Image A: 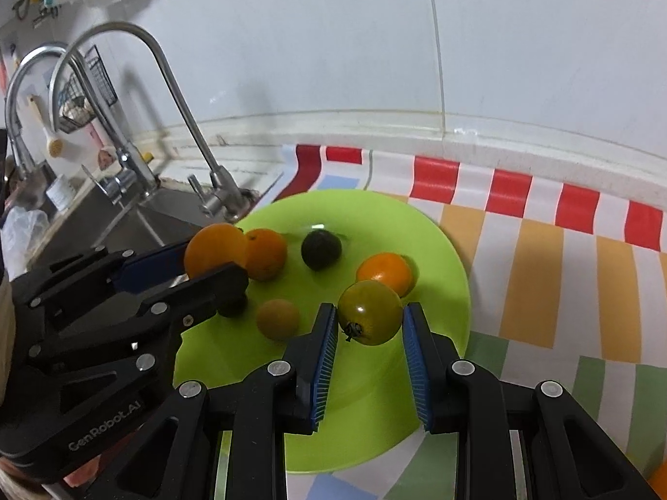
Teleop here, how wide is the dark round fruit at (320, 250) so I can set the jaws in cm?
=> 3.0 cm
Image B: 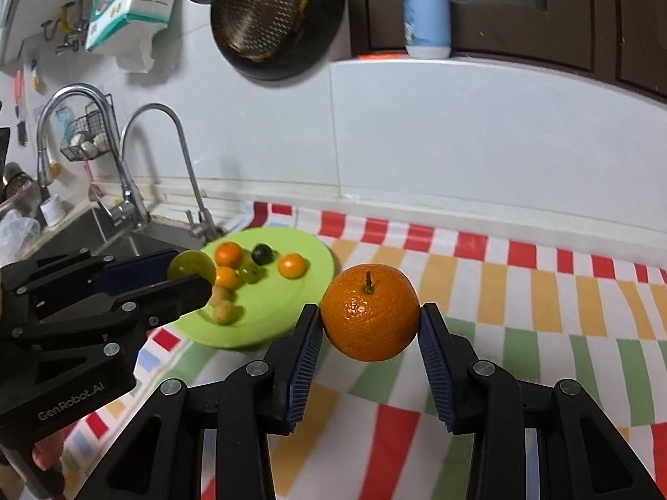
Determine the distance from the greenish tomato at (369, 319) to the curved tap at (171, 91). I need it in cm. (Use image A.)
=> 27.0 cm
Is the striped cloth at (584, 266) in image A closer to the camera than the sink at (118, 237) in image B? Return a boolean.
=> True
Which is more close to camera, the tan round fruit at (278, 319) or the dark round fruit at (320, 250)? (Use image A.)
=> The tan round fruit
